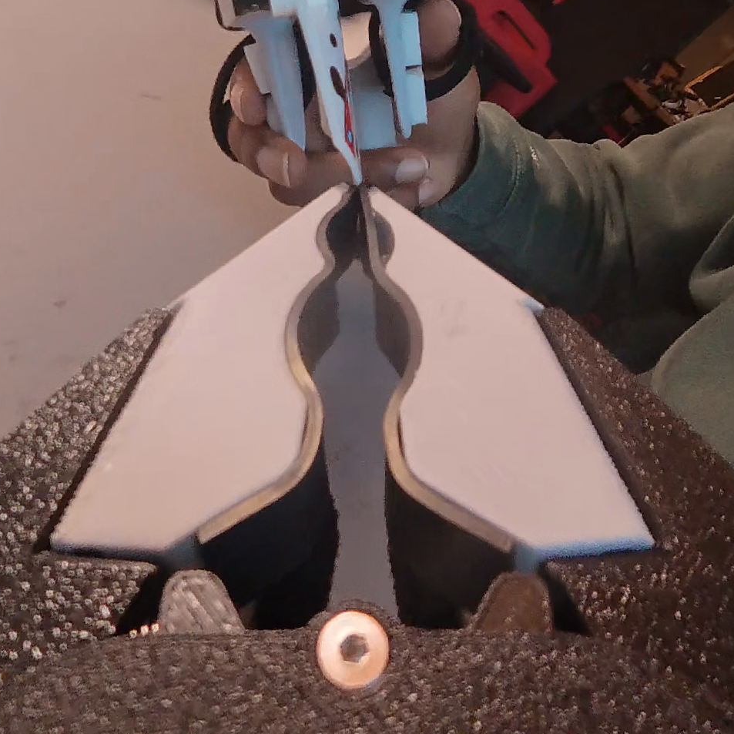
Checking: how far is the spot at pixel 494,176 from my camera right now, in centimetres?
34.6 cm
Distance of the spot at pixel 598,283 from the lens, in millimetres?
430 mm
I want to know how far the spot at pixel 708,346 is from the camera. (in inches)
12.3 in
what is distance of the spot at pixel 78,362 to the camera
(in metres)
0.202 m
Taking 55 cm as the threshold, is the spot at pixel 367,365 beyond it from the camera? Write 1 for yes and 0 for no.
0
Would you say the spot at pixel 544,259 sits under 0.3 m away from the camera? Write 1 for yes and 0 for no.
0
